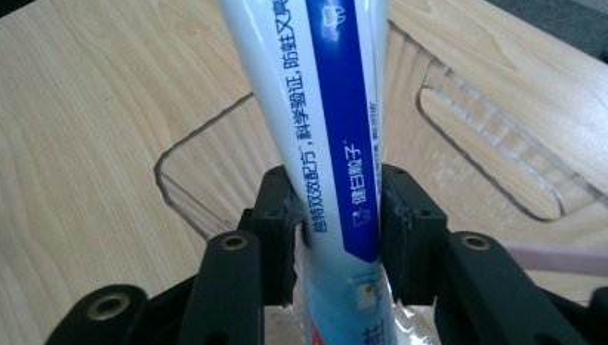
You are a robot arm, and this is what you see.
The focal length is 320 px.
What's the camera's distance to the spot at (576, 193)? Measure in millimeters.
189 mm
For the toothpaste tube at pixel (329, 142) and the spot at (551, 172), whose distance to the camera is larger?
the spot at (551, 172)
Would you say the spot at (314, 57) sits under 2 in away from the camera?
no
